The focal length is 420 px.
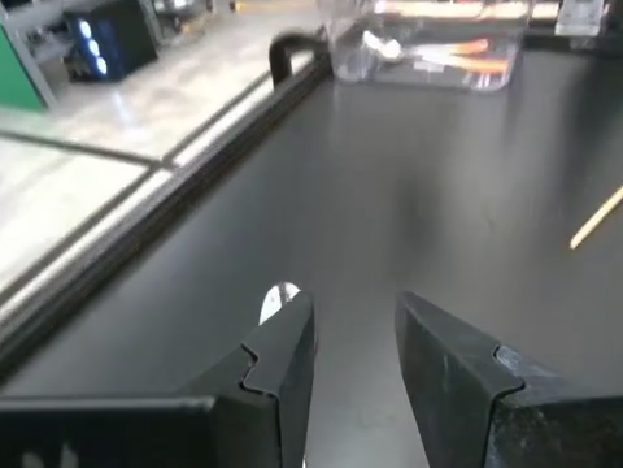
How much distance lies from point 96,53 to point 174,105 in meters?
0.851

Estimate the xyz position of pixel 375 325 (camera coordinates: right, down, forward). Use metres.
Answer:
(0.042, 0.060, 0.273)

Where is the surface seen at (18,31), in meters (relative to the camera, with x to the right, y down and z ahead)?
(-1.787, -1.233, 2.578)

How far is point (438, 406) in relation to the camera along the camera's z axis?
77mm

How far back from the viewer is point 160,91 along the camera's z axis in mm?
2791

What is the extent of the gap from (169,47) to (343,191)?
3.622 metres

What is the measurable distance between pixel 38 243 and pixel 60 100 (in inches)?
64.30

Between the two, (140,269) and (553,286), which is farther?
(140,269)

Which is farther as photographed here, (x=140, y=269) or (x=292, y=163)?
(x=292, y=163)

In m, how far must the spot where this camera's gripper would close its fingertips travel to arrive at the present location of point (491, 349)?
0.042

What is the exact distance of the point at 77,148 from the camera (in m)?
2.341

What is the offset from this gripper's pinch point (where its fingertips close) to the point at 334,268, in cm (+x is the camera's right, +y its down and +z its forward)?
(0.6, 0.6, 20.7)

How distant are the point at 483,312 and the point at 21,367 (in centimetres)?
31.4

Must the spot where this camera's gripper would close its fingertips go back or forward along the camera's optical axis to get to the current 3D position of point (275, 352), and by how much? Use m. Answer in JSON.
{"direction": "back", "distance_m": 0.038}

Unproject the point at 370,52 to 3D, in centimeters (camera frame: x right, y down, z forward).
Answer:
(8.0, -24.6, 57.0)

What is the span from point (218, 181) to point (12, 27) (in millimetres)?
2960

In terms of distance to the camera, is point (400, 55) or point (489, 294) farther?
point (400, 55)

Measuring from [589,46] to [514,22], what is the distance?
0.323 feet

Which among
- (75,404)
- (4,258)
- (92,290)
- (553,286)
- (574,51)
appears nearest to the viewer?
(75,404)

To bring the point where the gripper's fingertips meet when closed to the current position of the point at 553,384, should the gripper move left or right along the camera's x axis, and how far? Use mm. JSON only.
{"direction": "right", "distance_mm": 24}

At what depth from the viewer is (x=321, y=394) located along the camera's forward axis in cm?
24.3

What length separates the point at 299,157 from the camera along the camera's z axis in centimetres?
43.8

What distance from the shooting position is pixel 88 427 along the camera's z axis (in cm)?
3.5

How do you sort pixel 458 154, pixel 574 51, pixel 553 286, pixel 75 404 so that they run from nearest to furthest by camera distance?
pixel 75 404
pixel 553 286
pixel 458 154
pixel 574 51

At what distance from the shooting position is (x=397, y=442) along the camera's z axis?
0.712ft

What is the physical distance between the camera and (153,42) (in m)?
3.250

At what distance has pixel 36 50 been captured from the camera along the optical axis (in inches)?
112.01
